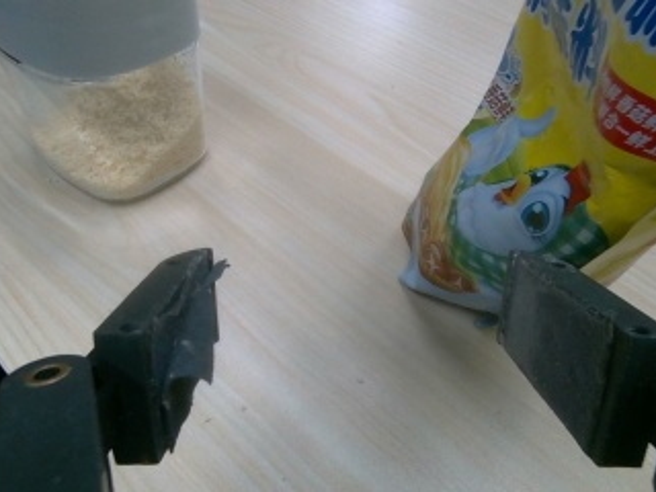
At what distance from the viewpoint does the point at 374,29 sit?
377mm

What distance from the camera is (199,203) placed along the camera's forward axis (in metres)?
0.221

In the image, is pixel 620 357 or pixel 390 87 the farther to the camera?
pixel 390 87

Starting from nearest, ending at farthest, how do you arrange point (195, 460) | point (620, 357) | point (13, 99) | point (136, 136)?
point (620, 357), point (195, 460), point (136, 136), point (13, 99)

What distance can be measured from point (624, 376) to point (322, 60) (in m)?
0.311

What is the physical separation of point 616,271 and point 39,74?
20.7cm

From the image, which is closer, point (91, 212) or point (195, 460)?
point (195, 460)

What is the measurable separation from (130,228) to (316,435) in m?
0.126

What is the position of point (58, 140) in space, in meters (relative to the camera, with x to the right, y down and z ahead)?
(-0.122, -0.048, 0.197)

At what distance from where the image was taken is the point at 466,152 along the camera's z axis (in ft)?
0.584

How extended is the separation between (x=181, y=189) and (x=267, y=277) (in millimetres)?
71

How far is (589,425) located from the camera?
0.237ft

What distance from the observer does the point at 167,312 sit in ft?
0.238

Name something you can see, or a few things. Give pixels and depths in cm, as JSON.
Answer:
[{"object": "pouch", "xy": [591, 154], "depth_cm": 11.4}, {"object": "jar", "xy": [117, 132], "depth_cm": 19.3}]

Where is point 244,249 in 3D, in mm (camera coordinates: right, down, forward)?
(-39, 1, 207)

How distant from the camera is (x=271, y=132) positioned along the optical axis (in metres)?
0.266

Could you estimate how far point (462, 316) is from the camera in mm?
199

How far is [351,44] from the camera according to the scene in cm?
35.3
